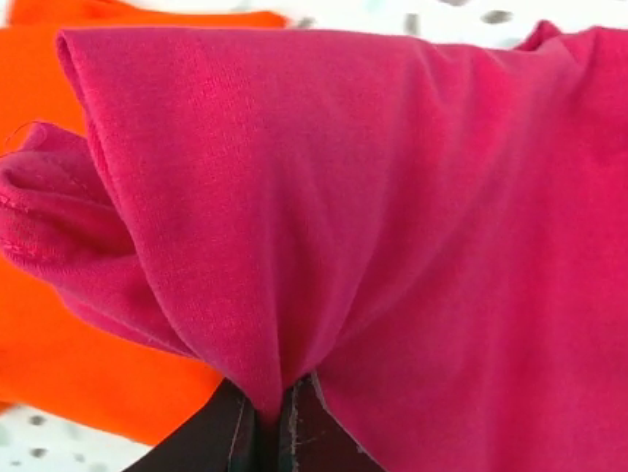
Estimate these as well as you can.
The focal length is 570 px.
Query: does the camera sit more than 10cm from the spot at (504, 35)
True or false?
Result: true
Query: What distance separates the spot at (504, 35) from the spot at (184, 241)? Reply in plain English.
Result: The segment joining the spot at (504, 35) and the spot at (184, 241) has a length of 19.6cm.
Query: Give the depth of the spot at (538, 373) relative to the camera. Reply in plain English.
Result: From the lens, the spot at (538, 373) is about 18.6cm away.
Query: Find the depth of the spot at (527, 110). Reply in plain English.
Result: The image puts the spot at (527, 110) at a depth of 17.5cm.
